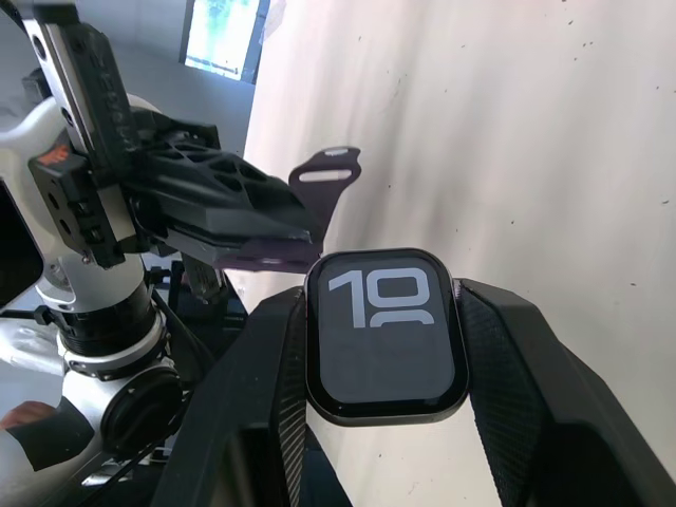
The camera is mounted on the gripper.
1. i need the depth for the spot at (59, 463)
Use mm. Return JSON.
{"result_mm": 290}
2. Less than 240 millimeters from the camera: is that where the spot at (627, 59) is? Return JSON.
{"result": true}
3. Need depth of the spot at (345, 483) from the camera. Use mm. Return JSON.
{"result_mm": 219}
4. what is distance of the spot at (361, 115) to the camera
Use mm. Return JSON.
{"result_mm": 278}
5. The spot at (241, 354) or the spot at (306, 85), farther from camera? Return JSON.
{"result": "spot at (306, 85)"}
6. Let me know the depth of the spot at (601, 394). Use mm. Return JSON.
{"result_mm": 61}
